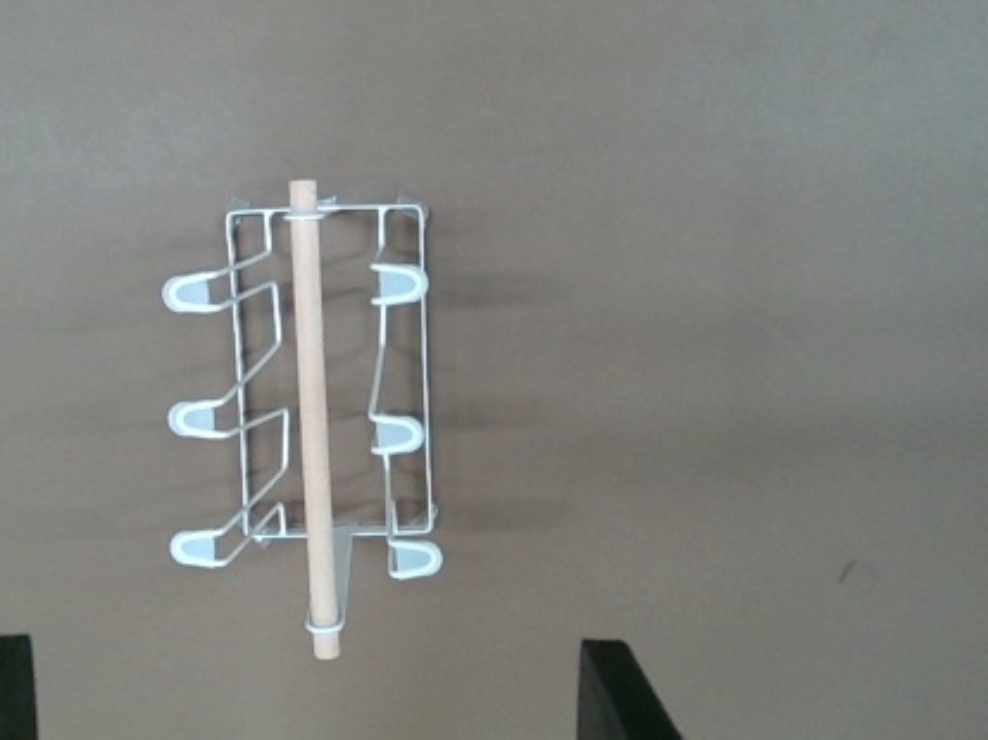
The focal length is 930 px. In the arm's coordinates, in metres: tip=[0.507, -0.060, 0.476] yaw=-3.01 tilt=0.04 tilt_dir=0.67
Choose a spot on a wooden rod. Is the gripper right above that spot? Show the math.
Wooden rod: pixel (301, 191)
Going straight down, the gripper lands at: (372, 362)
Offset right in the picture: about -0.028 m
Offset up in the picture: about 0.107 m
Picture right, in the arm's axes = (cos(yaw), sin(yaw)) = (cos(-3.01), sin(-3.01)) = (-0.991, -0.131)
Picture up, in the arm's axes = (-sin(yaw), cos(yaw)) = (0.131, -0.991)
Move = offset right * picture right + offset up * picture up = -0.028 * (-0.991, -0.131) + 0.107 * (0.131, -0.991) = (0.042, -0.102) m
Target = tip + move = (0.507, -0.060) + (0.042, -0.102) = (0.549, -0.162) m
Distance to move = sqrt(0.042^2 + (-0.102)^2) = 0.110 m
Lined up (within 0.02 m)? 0.110 >= 0.02, so no
